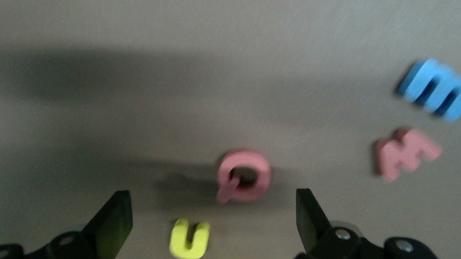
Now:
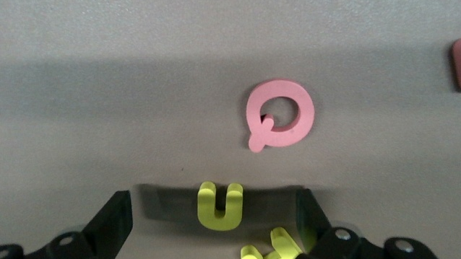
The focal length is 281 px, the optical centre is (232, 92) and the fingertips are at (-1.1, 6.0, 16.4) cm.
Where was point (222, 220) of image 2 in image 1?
[190, 251]
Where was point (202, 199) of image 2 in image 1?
[175, 233]
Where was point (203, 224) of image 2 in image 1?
[174, 253]
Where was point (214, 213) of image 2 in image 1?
[184, 245]
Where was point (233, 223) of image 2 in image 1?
[198, 254]
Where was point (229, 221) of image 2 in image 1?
[195, 252]
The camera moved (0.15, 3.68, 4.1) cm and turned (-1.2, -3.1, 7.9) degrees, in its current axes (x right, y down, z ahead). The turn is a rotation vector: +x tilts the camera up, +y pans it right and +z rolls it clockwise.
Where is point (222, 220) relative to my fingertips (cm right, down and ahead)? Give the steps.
Same point in image 1: (190, 251)
Lens distortion: small
Without the rotation = (190, 251) rotated by (1.2, 3.1, -7.9) degrees = (227, 246)
Disparity in y = 246 − 220 = 26 px
Pixels from centre = 246 − 92 = 154 px
Depth = (focal length × move down − pixels from centre × move ahead) / disparity = (281 × 3.68 − 154 × 4.1) / 26 = (1034.08 − 631.4) / 26 = 402.68 / 26 = 15.5 cm
Right of the camera = (x − centre x) × depth / focal length = (222 − 232) × 15.5 / 281 = -0.6 cm
Down from the camera = (y − centre y) × depth / focal length = (220 − 92) × 15.5 / 281 = 7.1 cm
Offset = (right, down, depth) − fingertips = (-0.6, 7.1, 15.5) − (-1.1, 6.0, 16.4) = (0.5, 1.1, -0.9) cm
If I closed now, would that point be between the fingertips? yes
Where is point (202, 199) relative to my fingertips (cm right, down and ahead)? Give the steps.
Same point in image 1: (175, 233)
Lens distortion: small
Without the rotation = (175, 233) rotated by (1.2, 3.1, -7.9) degrees = (210, 230)
Disparity in y = 230 − 199 = 31 px
Pixels from centre = 230 − 92 = 138 px
Depth = (focal length × move down − pixels from centre × move ahead) / disparity = (281 × 3.68 − 138 × 4.1) / 31 = (1034.08 − 565.8) / 31 = 468.28 / 31 = 15.1 cm
Right of the camera = (x − centre x) × depth / focal length = (202 − 232) × 15.1 / 281 = -1.6 cm
Down from the camera = (y − centre y) × depth / focal length = (199 − 92) × 15.1 / 281 = 5.7 cm
Offset = (right, down, depth) − fingertips = (-1.6, 5.7, 15.1) − (-1.1, 6.0, 16.4) = (-0.5, -0.3, -1.3) cm
If I closed now, would that point be between the fingertips? yes
